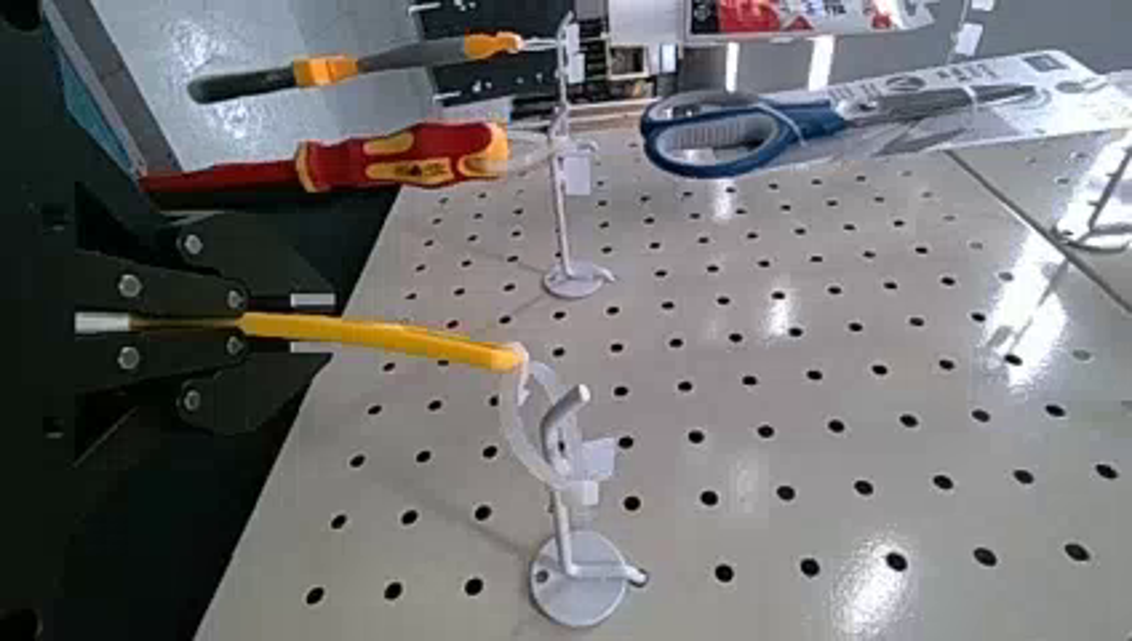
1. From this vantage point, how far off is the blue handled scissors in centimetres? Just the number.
25.5
